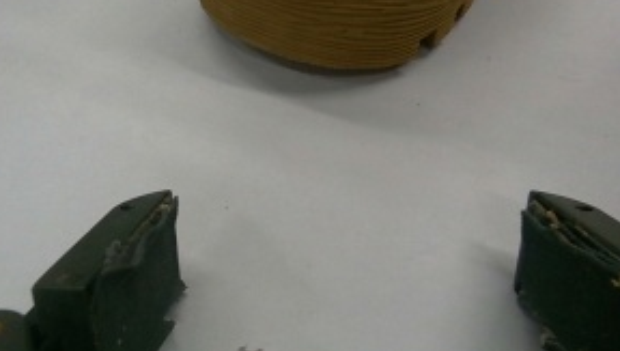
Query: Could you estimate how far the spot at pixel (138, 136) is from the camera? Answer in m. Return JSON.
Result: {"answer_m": 0.129}
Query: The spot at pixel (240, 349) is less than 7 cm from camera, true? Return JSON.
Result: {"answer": false}
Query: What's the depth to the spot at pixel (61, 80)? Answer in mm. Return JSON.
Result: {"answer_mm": 143}
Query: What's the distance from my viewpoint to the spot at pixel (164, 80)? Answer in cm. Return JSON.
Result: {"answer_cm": 14.2}
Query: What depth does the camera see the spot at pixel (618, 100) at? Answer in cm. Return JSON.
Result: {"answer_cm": 13.8}
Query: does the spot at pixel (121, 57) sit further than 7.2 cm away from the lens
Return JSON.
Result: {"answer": true}
